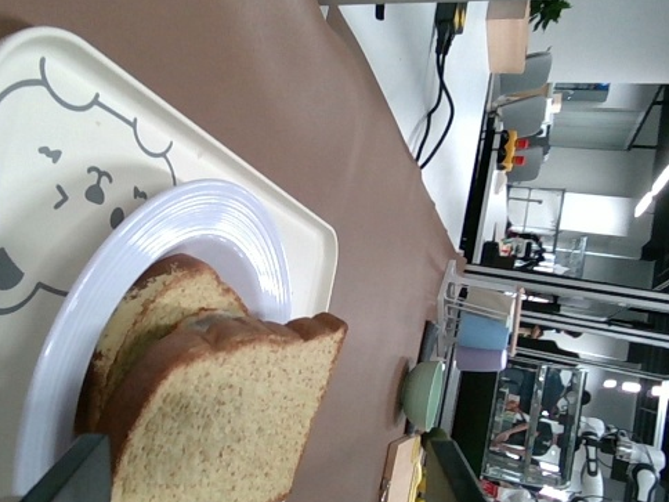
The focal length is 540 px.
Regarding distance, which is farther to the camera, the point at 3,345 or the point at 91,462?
the point at 3,345

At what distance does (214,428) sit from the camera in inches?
9.34

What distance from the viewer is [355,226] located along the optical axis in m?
0.601

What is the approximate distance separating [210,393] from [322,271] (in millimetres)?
291

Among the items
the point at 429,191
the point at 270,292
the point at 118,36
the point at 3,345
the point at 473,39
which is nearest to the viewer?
the point at 3,345

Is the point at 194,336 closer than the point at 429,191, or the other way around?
the point at 194,336

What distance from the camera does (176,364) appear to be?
20.9 cm

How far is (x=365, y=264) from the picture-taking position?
2.161 feet

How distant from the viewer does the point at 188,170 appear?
302 mm

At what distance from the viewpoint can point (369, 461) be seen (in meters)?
0.837

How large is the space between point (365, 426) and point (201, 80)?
610 mm

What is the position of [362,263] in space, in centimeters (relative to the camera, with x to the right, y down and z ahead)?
(3.3, 1.5, 65.2)

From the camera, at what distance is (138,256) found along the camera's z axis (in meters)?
0.226

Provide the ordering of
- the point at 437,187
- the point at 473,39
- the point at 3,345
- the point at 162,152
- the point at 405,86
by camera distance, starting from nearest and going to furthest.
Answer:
the point at 3,345 → the point at 162,152 → the point at 405,86 → the point at 437,187 → the point at 473,39

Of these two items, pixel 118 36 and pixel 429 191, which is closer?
pixel 118 36

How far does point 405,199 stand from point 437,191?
10.53 inches

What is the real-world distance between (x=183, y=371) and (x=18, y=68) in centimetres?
13.1

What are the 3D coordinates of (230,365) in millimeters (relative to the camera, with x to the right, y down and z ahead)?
(-46, 51, 233)

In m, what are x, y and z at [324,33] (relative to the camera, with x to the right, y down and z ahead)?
(-0.009, -0.172, 0.428)

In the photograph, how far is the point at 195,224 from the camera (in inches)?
10.47

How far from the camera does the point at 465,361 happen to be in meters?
1.282

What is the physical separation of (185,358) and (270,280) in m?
0.145
